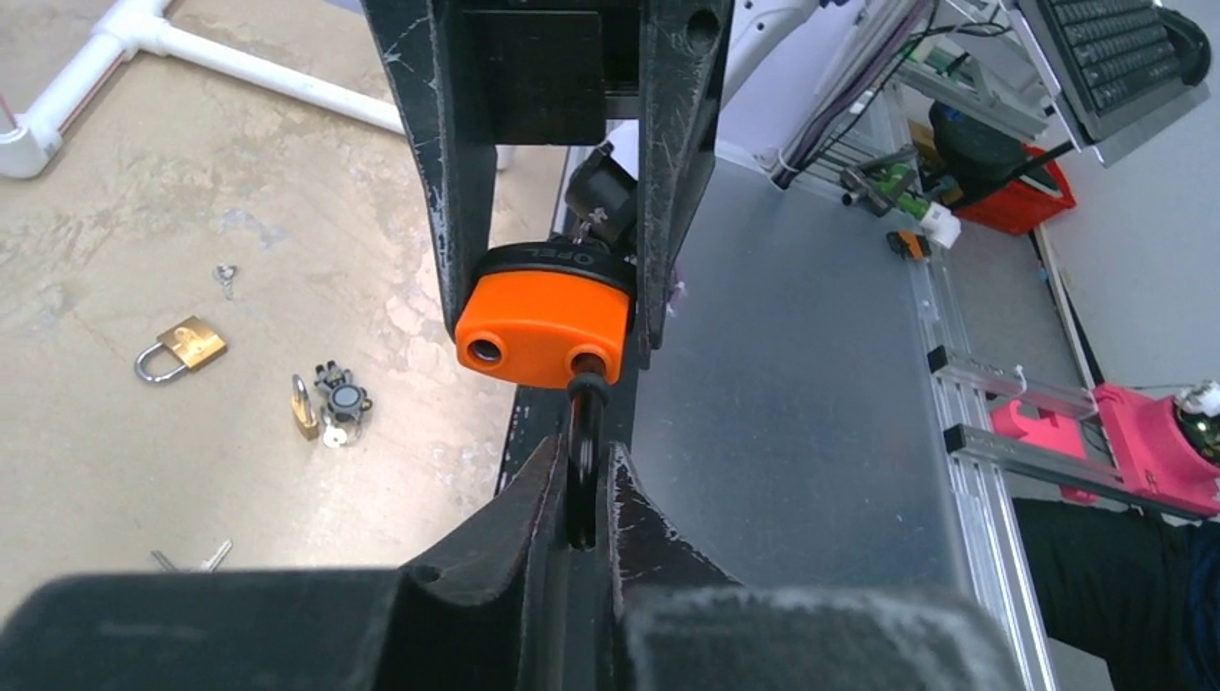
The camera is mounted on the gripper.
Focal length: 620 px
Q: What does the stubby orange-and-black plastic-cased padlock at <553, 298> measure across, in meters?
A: 0.040 m
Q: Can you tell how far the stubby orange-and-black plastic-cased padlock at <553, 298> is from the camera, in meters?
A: 0.156 m
